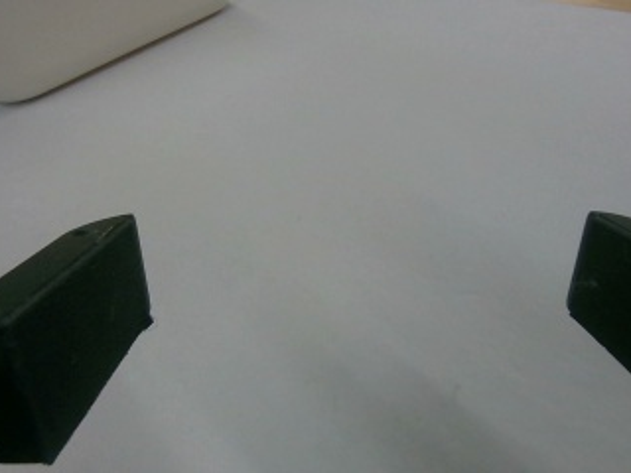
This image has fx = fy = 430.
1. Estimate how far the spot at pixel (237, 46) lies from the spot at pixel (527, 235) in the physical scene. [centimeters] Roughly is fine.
Approximately 29 cm
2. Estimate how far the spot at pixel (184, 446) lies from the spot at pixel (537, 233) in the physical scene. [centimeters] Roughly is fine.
Approximately 16 cm
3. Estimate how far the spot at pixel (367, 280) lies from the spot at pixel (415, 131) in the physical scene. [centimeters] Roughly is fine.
Approximately 11 cm
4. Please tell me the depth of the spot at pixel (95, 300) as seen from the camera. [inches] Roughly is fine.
Approximately 3 in
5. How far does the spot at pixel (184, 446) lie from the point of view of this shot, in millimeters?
Approximately 137 mm
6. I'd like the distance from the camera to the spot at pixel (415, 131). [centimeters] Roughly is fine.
Approximately 24 cm
